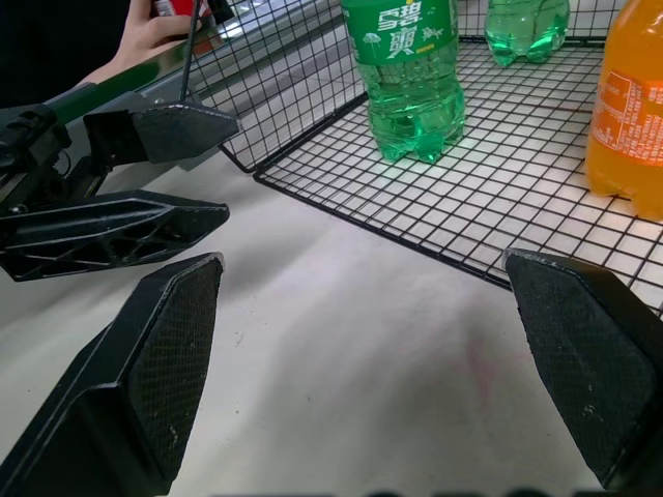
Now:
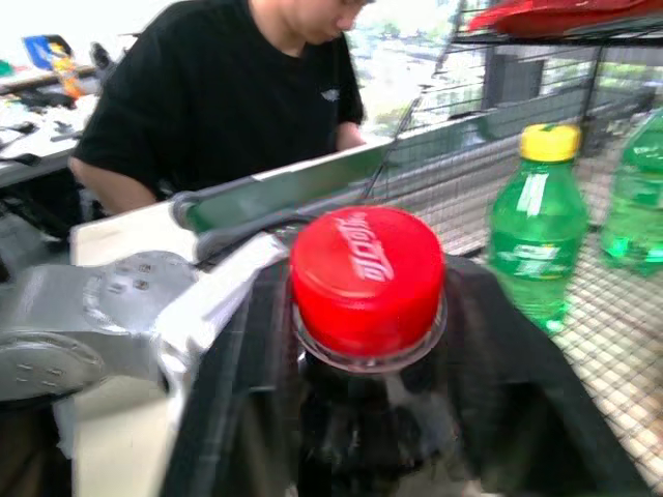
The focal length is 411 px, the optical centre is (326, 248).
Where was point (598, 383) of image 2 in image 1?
[509, 163]
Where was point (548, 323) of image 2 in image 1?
[445, 116]
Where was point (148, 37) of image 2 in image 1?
out of view
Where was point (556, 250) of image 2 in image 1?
[424, 6]
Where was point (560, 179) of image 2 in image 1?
out of view
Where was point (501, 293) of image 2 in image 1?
on the gripper
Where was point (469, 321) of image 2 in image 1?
on the gripper
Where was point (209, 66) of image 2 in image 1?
out of view
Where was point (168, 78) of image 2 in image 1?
out of view
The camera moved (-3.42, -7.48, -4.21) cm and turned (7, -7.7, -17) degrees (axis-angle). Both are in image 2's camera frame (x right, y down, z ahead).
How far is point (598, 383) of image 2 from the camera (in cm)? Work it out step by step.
In image 1: (509, 163)
Lens distortion: small
With the camera's turn undone = (509, 163) rotated by (-7, 7.7, 17) degrees = (588, 278)
Parallax in y = 278 - 383 = -105 px
Pixels from centre = 278 - 248 = 30 px
Depth = (focal length * move down - pixels from centre * move ahead) / parallax = (411 * (-7.48) - 30 * (-4.21)) / (-105) = (-3074.28 - (-126.3)) / (-105) = -2947.98 / (-105) = 28.1 cm
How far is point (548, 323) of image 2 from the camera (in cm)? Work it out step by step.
In image 1: (445, 116)
Lens distortion: small
With the camera's turn undone = (445, 116) rotated by (-7, 7.7, 17) degrees = (531, 213)
Parallax in y = 213 - 323 = -110 px
Pixels from centre = 213 - 248 = -35 px
Depth = (focal length * move down - pixels from centre * move ahead) / parallax = (411 * (-7.48) - (-35) * (-4.21)) / (-110) = (-3074.28 - 147.35) / (-110) = -3221.63 / (-110) = 29.3 cm
